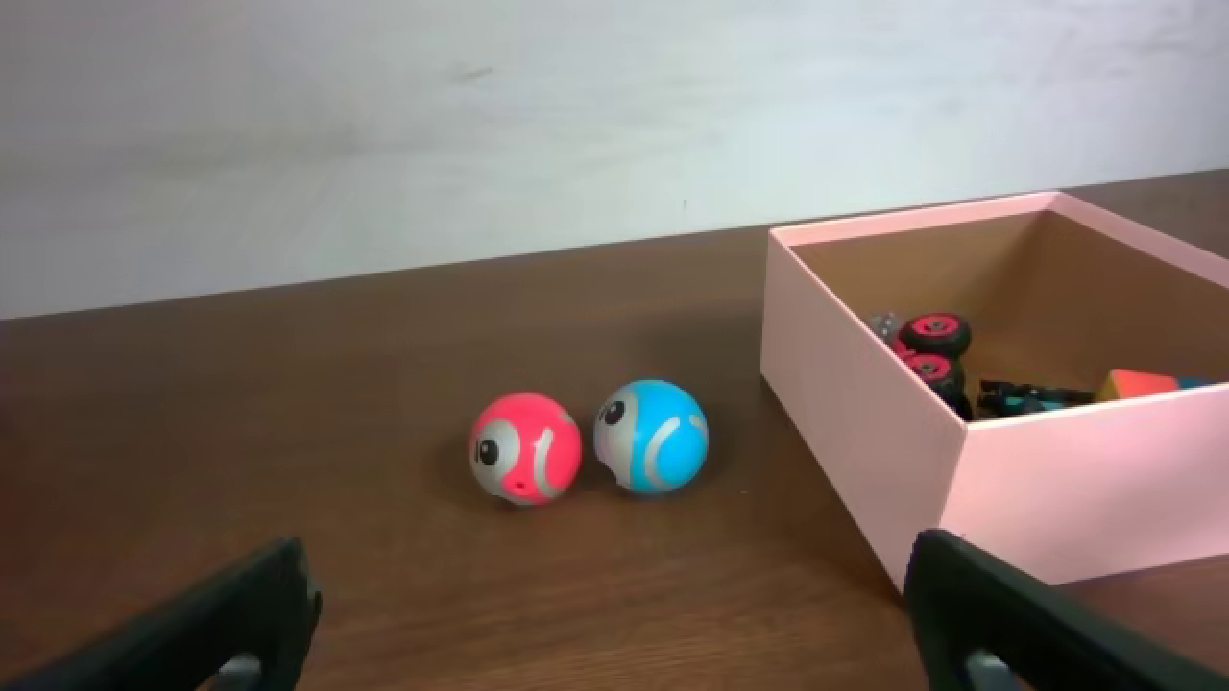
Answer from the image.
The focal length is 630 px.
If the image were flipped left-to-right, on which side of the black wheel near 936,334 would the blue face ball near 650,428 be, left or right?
right
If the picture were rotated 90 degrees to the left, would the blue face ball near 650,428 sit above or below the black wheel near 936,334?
below
